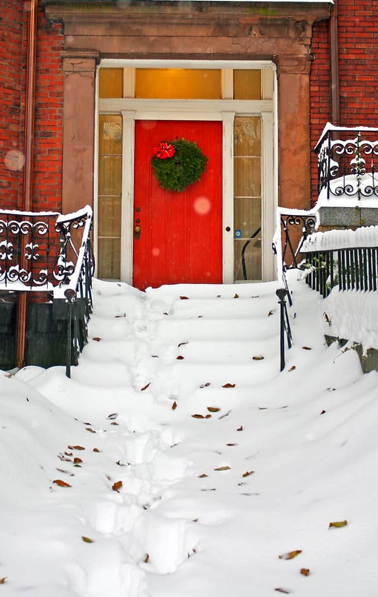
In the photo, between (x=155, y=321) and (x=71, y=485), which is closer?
(x=71, y=485)

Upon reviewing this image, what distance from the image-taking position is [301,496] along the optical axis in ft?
10.6

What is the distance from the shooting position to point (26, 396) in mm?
4775

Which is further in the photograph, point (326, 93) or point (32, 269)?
point (326, 93)

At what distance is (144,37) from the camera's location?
321 inches

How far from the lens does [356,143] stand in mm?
7503

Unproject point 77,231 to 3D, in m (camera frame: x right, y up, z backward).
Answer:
(-1.35, 0.81, -8.05)

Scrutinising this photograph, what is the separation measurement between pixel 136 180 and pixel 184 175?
75 centimetres

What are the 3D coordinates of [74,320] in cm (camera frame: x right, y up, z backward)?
(-112, -21, -656)

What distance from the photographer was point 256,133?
9619mm

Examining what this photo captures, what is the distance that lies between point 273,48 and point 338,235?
362 centimetres

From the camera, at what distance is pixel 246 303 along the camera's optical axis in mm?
7346

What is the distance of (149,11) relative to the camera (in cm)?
805

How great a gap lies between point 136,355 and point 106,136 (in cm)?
428

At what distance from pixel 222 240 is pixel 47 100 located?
3.05 metres

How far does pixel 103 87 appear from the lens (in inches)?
377

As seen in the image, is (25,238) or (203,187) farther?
(203,187)

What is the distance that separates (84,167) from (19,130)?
0.92 m

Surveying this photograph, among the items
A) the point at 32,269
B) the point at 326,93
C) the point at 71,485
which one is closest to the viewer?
the point at 71,485

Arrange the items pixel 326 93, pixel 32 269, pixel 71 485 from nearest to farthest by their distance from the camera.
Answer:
pixel 71 485 < pixel 32 269 < pixel 326 93

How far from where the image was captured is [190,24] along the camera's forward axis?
8132mm

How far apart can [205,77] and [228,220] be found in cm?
215

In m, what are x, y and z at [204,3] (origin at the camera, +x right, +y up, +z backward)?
(0.19, 3.61, -8.03)
